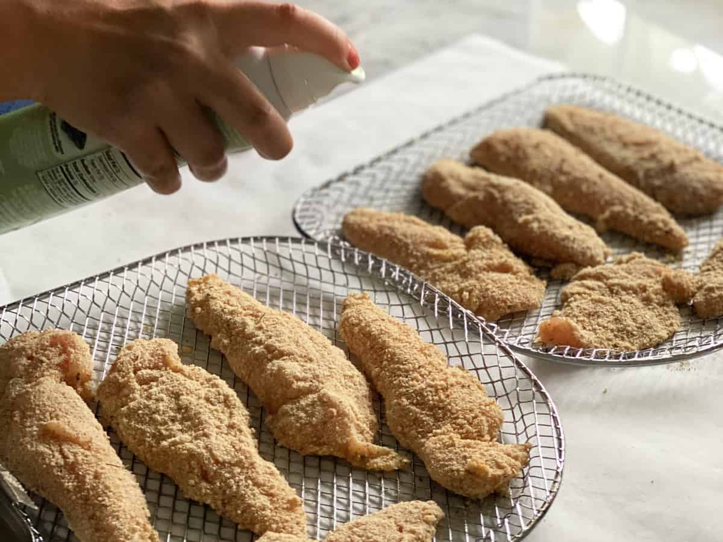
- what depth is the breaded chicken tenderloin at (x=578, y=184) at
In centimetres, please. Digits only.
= 69.6
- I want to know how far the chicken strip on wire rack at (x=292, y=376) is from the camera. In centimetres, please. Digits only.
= 53.8
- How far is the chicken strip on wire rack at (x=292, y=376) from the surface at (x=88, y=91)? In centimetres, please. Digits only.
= 14.5
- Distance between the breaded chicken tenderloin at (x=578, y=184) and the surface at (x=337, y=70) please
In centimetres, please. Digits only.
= 22.9
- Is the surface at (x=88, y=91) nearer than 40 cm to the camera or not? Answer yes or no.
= No.
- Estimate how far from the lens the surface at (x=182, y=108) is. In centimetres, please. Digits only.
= 49.6
